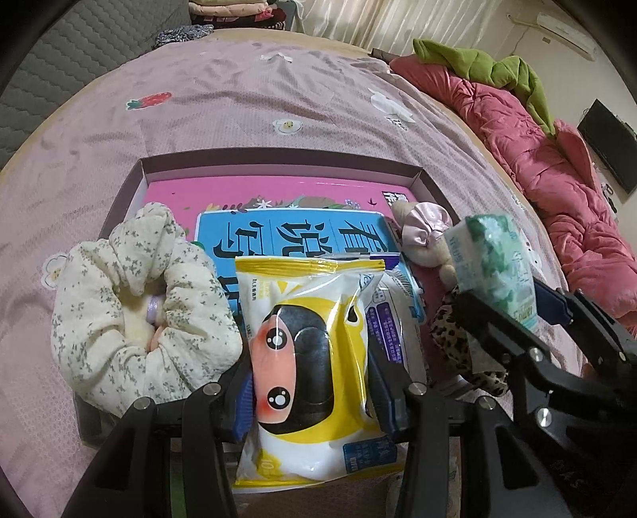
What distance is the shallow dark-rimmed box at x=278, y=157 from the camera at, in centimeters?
20.7 cm, roughly.

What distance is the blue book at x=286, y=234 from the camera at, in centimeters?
18.5 cm, roughly.

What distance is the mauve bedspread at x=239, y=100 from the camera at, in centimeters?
26.5 cm, roughly.

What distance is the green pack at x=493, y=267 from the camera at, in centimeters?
8.8 cm, roughly.

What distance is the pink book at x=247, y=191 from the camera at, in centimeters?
20.2 cm, roughly.

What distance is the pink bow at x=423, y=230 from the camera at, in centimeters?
18.4 cm, roughly.

